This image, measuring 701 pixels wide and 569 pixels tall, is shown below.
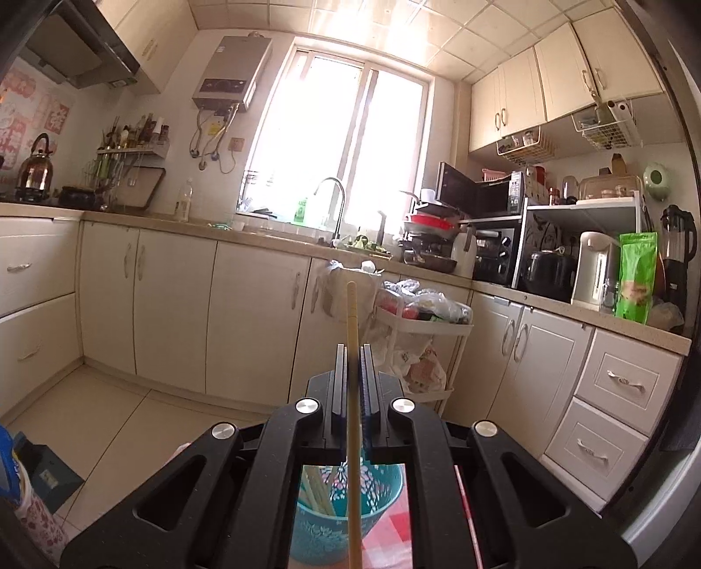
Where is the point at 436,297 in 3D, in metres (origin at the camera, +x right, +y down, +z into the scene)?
(0.291, 0.044, 0.861)

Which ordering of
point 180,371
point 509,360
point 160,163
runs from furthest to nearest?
point 160,163 > point 180,371 > point 509,360

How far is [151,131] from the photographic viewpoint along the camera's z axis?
1095 mm

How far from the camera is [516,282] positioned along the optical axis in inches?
43.24

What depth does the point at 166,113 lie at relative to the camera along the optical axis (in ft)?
3.829

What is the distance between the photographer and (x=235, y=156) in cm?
136.6

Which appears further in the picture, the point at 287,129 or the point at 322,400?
the point at 287,129

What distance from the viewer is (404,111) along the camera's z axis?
1653mm

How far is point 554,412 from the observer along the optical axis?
0.608 metres

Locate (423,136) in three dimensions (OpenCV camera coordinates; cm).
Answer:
(53.5, -105.4, 165.9)

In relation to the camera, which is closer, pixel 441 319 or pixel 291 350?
pixel 441 319

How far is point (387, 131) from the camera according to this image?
1647mm

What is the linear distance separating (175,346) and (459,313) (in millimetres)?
1140

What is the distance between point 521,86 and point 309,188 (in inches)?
58.76

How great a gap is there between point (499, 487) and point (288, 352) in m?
1.073

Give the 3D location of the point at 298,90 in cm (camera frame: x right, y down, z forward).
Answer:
(-34.3, -132.0, 146.9)

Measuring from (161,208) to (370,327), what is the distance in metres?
1.356

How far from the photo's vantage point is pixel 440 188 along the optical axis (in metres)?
1.393

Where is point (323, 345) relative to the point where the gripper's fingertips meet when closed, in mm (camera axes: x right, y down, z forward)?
(-103, 210, 941)

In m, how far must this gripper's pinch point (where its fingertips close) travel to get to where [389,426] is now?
0.059

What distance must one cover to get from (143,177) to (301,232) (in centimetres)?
106.5

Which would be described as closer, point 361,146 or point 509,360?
point 509,360

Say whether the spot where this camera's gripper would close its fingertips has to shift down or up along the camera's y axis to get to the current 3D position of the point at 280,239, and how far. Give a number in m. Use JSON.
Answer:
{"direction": "up", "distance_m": 0.206}

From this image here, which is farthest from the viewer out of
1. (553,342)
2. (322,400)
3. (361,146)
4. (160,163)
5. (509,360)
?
(361,146)

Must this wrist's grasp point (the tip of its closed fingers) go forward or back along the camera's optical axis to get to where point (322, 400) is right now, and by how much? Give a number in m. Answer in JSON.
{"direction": "back", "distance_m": 0.045}

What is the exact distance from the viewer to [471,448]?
0.063 metres

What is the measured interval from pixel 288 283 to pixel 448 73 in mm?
1963
